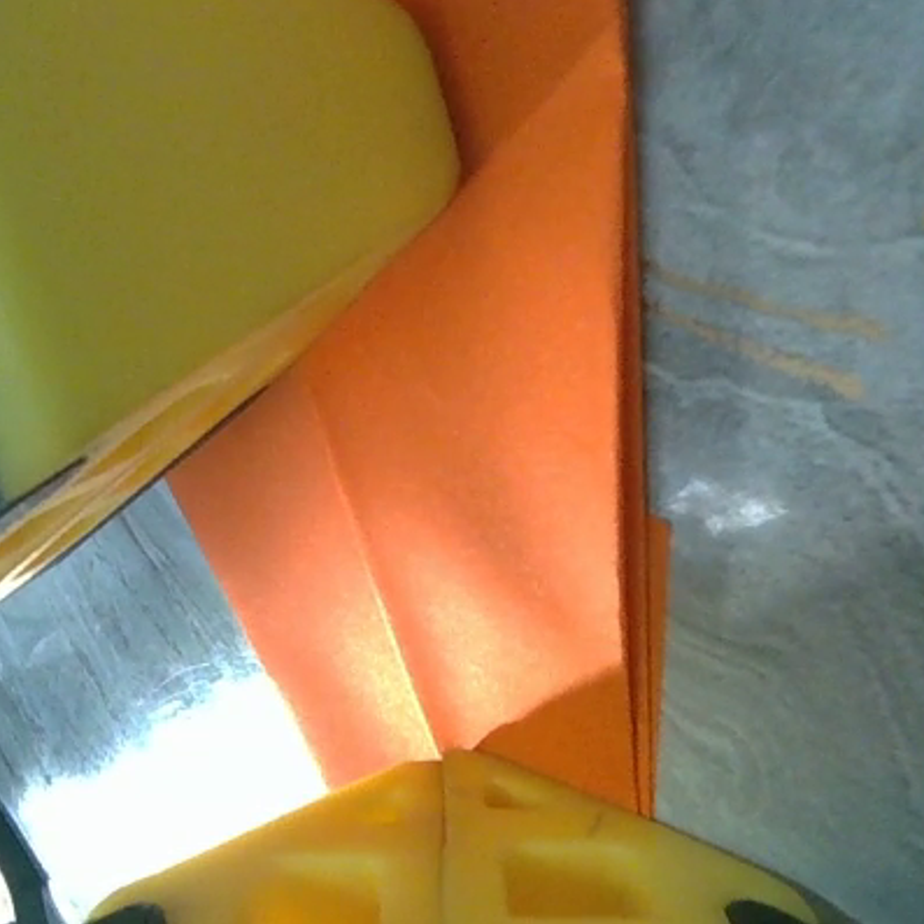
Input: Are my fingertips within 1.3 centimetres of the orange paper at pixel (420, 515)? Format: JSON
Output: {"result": false}
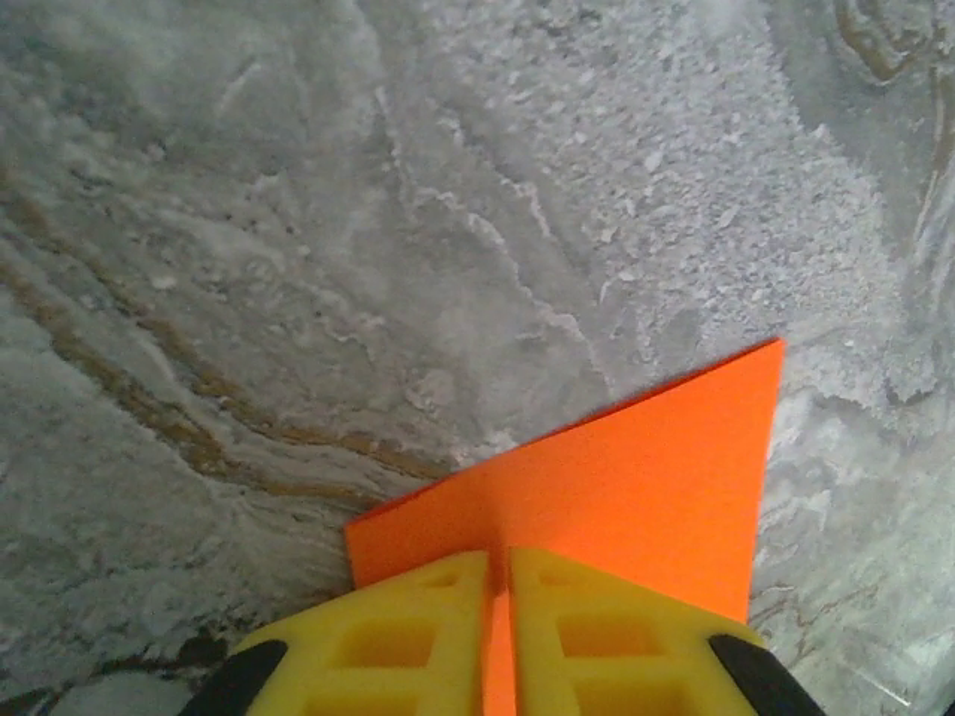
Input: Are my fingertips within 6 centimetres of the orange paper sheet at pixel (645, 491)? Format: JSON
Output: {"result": true}
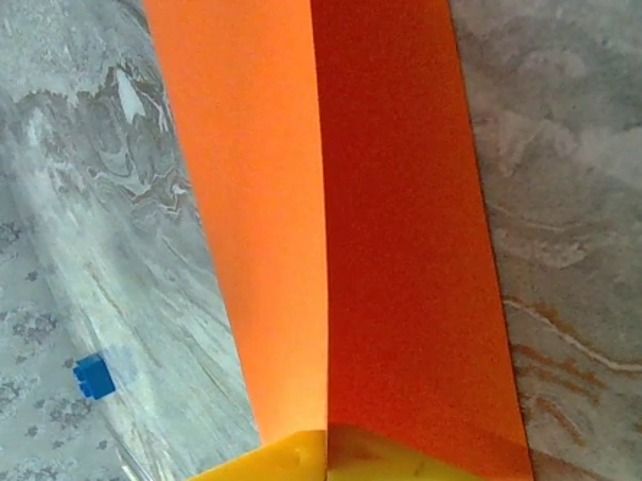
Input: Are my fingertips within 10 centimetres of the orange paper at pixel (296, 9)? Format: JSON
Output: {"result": true}
